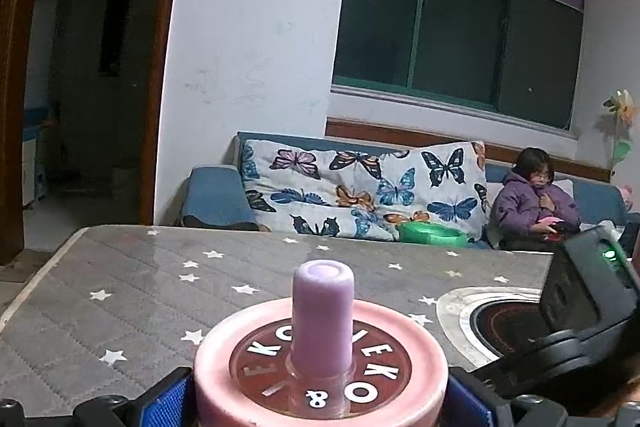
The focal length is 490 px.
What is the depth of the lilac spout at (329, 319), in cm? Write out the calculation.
True size ≈ 1.3 cm
Opposite edges: (292, 318), (351, 320)
Apparent size = √((351 − 292)² + (320 − 318)²) = 59 px
Distance = focal length × true size ÷ apparent size = 490 × 1.3 ÷ 59 = 10.8 cm
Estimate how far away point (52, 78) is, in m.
3.436
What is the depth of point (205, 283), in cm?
51.8
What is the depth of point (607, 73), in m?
2.748
